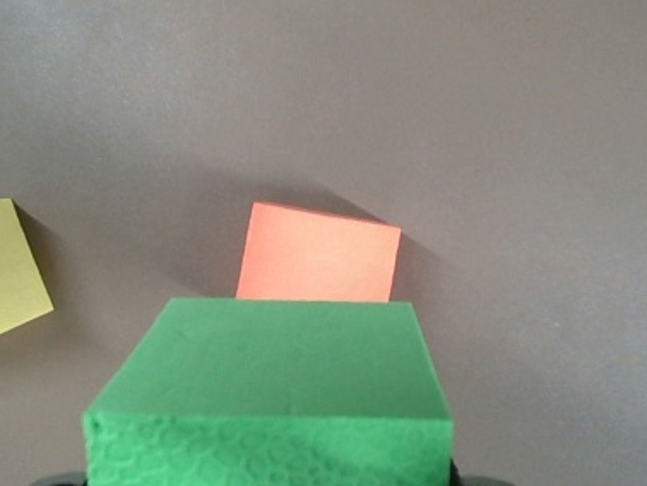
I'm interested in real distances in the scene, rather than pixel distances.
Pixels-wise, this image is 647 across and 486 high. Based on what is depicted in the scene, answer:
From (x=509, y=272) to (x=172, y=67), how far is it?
196mm

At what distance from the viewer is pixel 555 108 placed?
324 mm

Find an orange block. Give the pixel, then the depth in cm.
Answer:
[320,254], 27.1 cm

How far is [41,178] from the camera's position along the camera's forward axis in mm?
328

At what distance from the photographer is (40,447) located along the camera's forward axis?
1.115 feet

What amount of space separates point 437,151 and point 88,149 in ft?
0.567

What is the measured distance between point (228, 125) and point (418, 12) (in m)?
0.109

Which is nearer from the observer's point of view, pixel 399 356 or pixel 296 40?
pixel 399 356

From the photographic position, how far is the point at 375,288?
27.3 cm

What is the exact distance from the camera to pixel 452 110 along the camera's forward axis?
1.064 feet

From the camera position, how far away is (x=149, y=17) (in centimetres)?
32.1

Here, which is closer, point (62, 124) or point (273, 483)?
point (273, 483)

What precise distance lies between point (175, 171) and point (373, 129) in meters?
0.100

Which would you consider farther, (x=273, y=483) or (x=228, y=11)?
(x=228, y=11)

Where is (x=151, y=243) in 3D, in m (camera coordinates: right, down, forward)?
(-0.086, 0.000, 0.331)

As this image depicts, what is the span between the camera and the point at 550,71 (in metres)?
0.322

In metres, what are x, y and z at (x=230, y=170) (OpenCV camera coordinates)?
(-0.046, -0.036, 0.327)

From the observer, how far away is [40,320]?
1.096 ft

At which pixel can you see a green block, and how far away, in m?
[267, 428], 0.111 m
